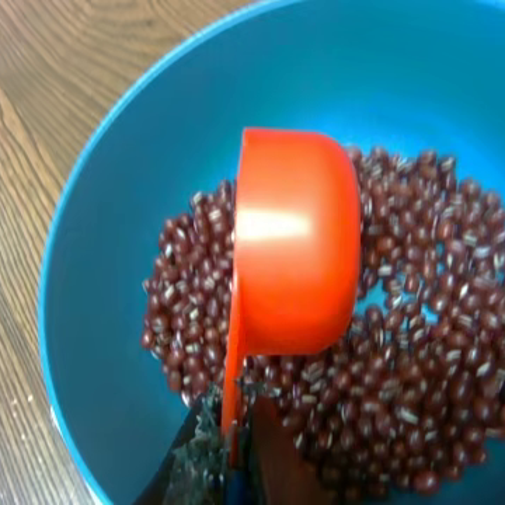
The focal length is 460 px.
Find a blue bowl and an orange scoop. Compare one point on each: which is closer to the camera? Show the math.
Blue bowl: pixel (477, 79), depth ≈ 14.1 cm
Orange scoop: pixel (296, 254), depth ≈ 10.1 cm
Depths: 10.1 < 14.1
Answer: orange scoop
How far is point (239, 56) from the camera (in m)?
0.158
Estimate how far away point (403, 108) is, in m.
0.166
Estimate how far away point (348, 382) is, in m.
0.146
